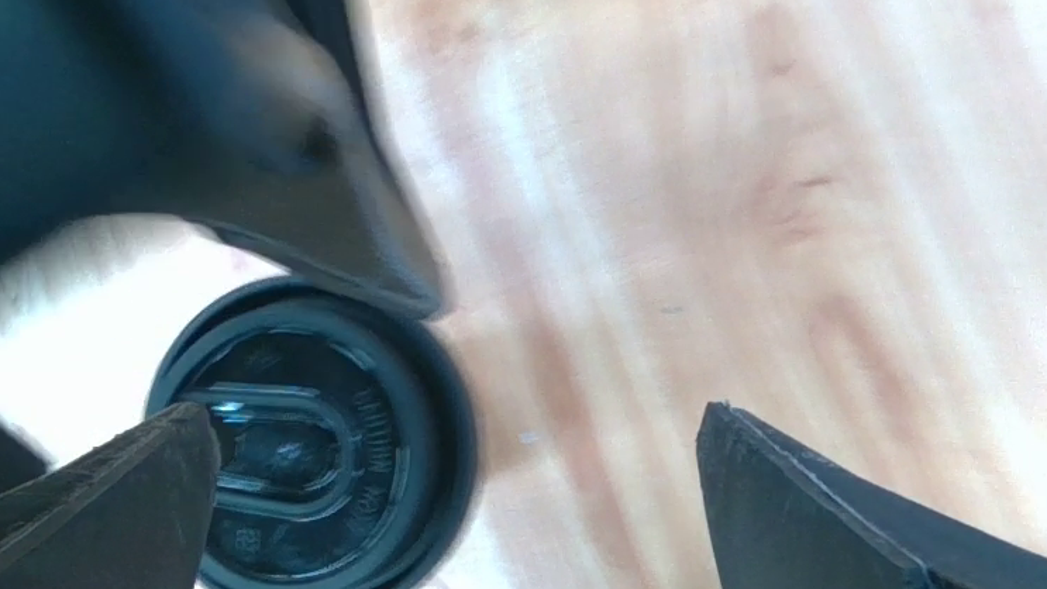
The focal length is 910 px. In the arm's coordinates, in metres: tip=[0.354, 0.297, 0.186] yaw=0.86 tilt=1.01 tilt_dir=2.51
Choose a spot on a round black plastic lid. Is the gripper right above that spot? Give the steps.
Round black plastic lid: pixel (323, 381)
Where the gripper would land: (525, 432)
Gap right in the picture ~ -0.041 m
Gap up in the picture ~ 0.012 m
Picture right, in the arm's axes = (cos(yaw), sin(yaw)) = (cos(0.86), sin(0.86)) = (0.652, 0.758)
Picture up, in the arm's axes = (-sin(yaw), cos(yaw)) = (-0.758, 0.652)
Move = gap right * picture right + gap up * picture up = -0.041 * (0.652, 0.758) + 0.012 * (-0.758, 0.652) = (-0.036, -0.023) m
Target = tip + move = (0.354, 0.297) + (-0.036, -0.023) = (0.318, 0.274) m
Distance to move = sqrt((-0.036)**2 + (-0.023)**2) = 0.043 m
Lined up (within 0.02 m)? 0.043 >= 0.02, so no
